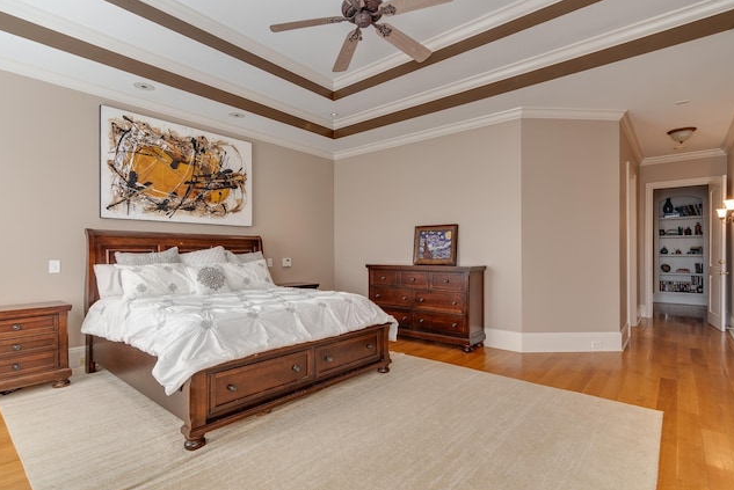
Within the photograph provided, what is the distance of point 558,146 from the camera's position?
436 cm

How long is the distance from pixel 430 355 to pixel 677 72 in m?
3.52

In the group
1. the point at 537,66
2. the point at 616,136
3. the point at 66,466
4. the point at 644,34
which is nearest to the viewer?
the point at 66,466

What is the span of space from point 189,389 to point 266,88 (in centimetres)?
319

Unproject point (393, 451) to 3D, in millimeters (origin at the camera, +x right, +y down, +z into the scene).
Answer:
(152, 1171, 2142)

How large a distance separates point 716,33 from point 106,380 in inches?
218

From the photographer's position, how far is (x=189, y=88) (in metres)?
3.78

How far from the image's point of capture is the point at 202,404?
7.32 feet

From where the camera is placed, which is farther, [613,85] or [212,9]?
[613,85]

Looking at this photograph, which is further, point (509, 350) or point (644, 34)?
point (509, 350)

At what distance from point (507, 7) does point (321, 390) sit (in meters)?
3.32

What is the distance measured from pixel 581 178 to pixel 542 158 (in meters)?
0.52

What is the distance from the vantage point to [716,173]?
5819mm

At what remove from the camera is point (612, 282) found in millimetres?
4331

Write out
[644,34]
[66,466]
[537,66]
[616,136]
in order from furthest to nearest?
[616,136], [537,66], [644,34], [66,466]

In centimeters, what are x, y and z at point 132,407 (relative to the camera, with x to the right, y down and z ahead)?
(-170, 118, 274)

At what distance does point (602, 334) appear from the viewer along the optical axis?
4300 millimetres

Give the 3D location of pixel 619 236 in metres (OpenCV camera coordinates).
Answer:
(2.92, -0.09, 4.36)

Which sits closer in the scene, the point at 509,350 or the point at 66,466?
the point at 66,466

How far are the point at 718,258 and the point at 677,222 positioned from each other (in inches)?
119

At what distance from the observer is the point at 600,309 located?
4327 millimetres

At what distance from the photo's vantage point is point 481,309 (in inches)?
181

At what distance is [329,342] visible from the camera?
9.98ft
